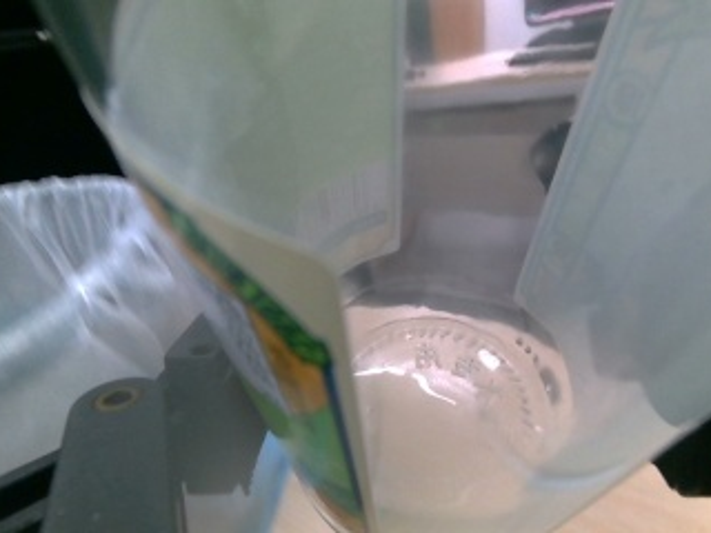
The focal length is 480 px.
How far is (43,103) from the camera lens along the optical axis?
1.355 metres

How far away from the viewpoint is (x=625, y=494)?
321mm

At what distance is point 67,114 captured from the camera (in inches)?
55.47

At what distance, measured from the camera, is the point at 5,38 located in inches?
49.92

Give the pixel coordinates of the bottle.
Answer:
(445, 276)

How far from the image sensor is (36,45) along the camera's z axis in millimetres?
1320
